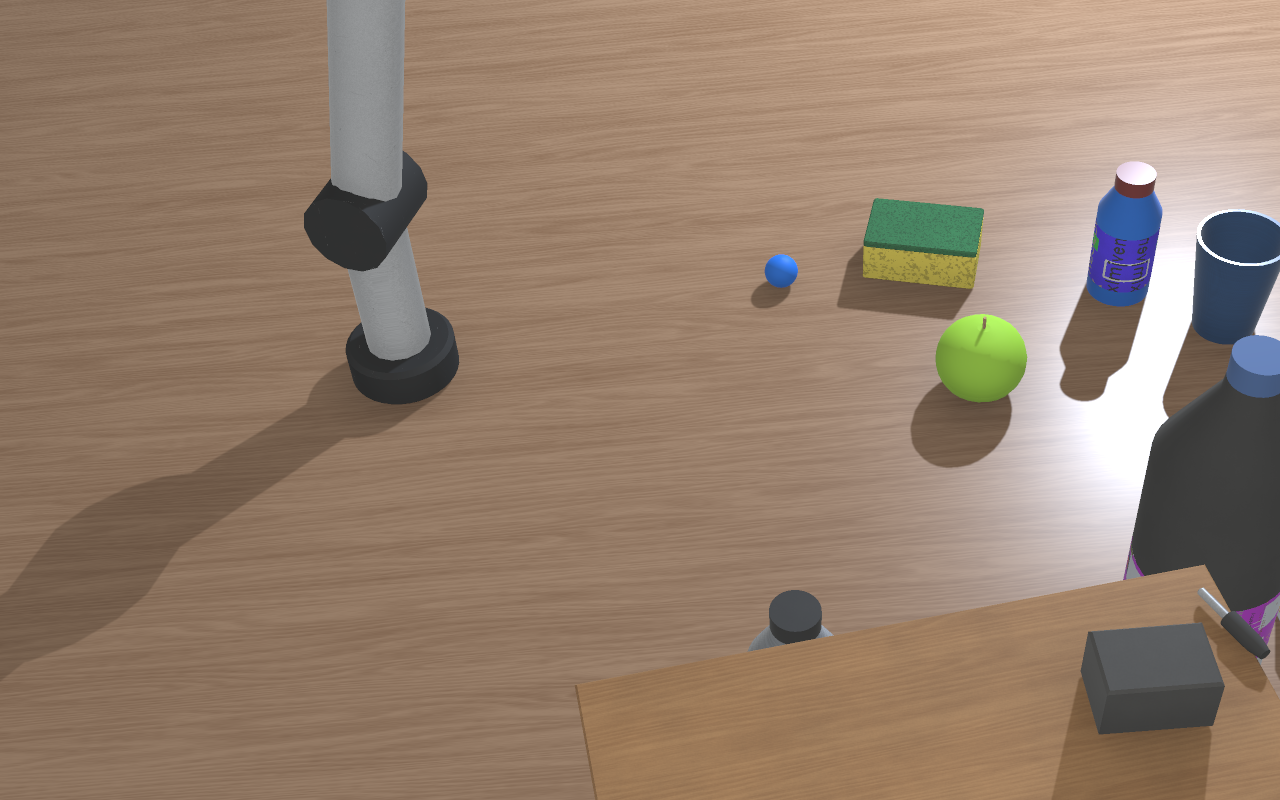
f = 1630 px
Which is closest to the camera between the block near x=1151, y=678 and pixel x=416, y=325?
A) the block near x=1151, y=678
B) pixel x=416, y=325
A
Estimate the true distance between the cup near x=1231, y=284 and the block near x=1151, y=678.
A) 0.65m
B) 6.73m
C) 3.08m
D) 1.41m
A
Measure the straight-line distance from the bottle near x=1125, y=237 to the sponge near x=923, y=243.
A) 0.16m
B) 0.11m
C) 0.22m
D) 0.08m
A
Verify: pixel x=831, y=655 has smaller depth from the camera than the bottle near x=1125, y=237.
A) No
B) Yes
B
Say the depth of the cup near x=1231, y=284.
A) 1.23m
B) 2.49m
A
